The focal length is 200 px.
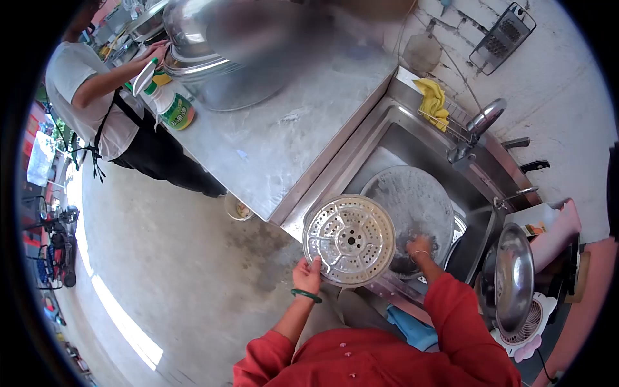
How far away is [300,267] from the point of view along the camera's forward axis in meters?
0.443

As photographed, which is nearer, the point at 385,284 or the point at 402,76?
the point at 385,284

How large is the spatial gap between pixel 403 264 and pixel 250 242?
3.303ft

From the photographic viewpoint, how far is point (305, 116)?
1.343 ft

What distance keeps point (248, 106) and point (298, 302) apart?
0.453 metres

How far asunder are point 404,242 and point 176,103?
73.6 cm

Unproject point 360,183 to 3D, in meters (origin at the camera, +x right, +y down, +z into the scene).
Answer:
(0.141, -0.035, 0.726)

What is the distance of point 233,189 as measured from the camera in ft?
1.200

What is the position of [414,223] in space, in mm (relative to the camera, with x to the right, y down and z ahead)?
(300, 99, 588)

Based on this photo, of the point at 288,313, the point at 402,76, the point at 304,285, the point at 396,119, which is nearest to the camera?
the point at 288,313

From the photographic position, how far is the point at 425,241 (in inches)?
22.17

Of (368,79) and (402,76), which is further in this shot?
(402,76)

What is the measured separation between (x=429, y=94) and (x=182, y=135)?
69.3 cm

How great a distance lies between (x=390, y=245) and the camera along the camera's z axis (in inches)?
18.87

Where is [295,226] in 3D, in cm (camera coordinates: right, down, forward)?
(-6.6, 8.4, 49.2)

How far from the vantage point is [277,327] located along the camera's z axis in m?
0.335

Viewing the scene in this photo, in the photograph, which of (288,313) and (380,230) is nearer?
(288,313)

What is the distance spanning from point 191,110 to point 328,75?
35.5 cm

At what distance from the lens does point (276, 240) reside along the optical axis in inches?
48.83

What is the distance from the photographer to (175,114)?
0.329 metres

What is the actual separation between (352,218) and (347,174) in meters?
0.124

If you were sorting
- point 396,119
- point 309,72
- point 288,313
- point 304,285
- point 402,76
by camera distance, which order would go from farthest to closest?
point 396,119
point 402,76
point 309,72
point 304,285
point 288,313

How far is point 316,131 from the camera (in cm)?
40.2
